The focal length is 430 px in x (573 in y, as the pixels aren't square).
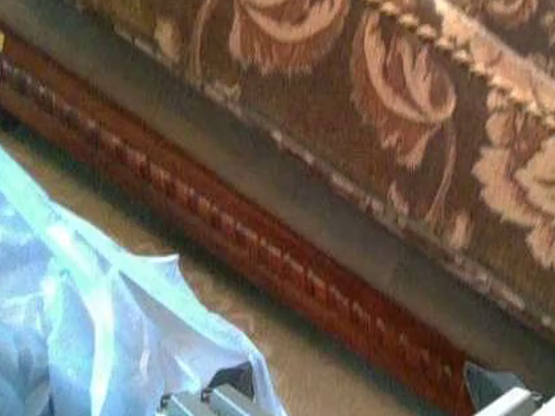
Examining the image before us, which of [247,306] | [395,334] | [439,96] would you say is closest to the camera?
[439,96]

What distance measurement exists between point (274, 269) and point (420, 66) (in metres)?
0.304

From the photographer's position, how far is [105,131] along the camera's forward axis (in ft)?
2.219

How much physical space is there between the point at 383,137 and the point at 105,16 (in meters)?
0.357

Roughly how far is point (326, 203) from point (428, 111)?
7.39 inches

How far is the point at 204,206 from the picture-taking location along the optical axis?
0.662 metres

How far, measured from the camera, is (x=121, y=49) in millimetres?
647

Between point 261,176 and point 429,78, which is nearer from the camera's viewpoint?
point 429,78

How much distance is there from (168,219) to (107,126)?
131mm

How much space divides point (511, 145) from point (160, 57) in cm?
43.5

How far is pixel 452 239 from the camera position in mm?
502

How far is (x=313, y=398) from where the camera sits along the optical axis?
2.188 ft

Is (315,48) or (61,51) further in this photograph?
(61,51)

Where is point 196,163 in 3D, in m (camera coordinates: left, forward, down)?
(0.117, 0.664, -0.048)

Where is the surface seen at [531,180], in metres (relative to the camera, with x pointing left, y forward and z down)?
(-0.304, 0.481, -0.025)

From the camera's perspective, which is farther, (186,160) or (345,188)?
(186,160)

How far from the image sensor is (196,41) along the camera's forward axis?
538 millimetres

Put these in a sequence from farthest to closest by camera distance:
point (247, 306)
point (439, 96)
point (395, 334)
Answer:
1. point (247, 306)
2. point (395, 334)
3. point (439, 96)

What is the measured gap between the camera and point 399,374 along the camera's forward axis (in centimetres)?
64.6

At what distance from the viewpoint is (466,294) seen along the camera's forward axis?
0.610 meters

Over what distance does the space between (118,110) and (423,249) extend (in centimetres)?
46.2

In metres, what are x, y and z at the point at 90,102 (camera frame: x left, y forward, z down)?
(0.268, 0.676, -0.114)

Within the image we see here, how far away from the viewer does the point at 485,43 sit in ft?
1.669
